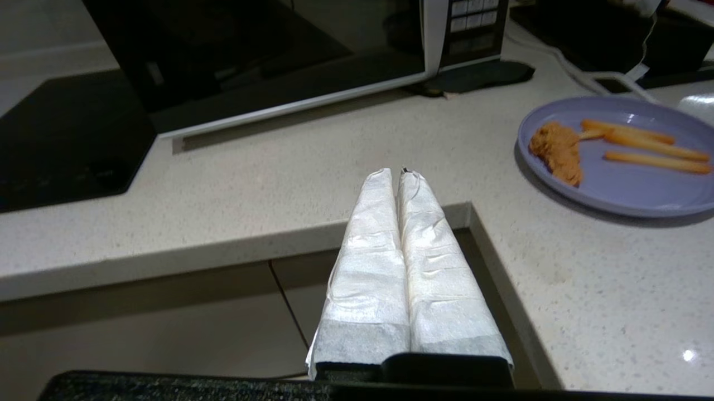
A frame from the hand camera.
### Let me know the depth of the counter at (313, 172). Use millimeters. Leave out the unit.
402

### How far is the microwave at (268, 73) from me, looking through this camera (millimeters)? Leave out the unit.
431

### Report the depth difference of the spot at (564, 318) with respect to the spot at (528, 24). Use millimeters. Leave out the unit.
-409

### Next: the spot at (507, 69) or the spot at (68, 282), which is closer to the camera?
spot at (68, 282)

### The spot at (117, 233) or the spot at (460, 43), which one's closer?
spot at (117, 233)

